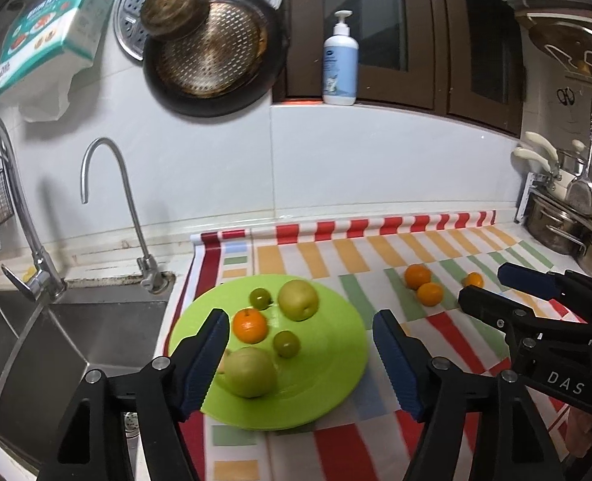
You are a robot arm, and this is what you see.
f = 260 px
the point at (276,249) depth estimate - 18.0 in
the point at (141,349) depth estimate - 10.8 in
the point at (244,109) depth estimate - 14.4 in
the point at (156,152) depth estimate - 14.5 in
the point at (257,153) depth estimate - 16.0 in
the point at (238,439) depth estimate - 6.8 in
